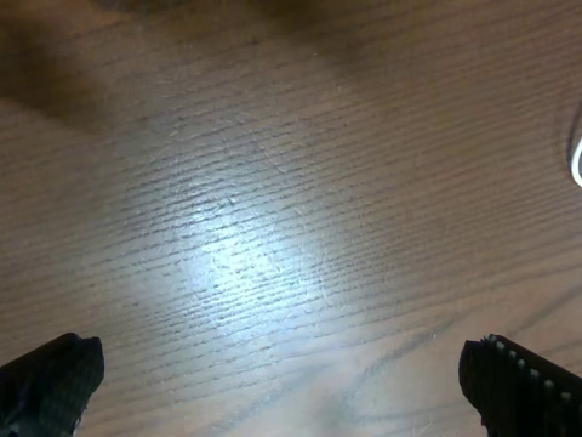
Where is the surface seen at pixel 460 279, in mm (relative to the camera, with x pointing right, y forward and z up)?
(88, 207, -32)

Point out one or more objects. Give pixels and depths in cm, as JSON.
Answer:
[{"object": "soft white glare", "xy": [245, 254], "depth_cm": 17.1}]

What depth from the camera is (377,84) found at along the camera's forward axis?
15.3 centimetres

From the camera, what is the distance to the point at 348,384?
22.1cm

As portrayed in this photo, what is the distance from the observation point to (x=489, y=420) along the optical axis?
9.1 cm

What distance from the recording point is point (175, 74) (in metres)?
0.14

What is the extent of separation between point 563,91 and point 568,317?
0.473 feet

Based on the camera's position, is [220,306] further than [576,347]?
No

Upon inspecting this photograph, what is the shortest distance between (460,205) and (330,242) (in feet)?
0.21

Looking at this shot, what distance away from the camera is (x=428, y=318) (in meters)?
0.21

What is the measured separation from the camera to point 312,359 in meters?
0.21

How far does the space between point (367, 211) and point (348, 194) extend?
0.044ft

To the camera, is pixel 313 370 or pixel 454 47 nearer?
pixel 454 47

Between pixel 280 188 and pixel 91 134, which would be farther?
pixel 280 188

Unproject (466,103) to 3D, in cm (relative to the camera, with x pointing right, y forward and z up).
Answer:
(7.3, 16.5, 4.8)

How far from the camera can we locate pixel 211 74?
0.451ft

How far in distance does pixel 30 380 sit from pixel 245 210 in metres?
0.10

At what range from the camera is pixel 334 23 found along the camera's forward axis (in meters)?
0.14
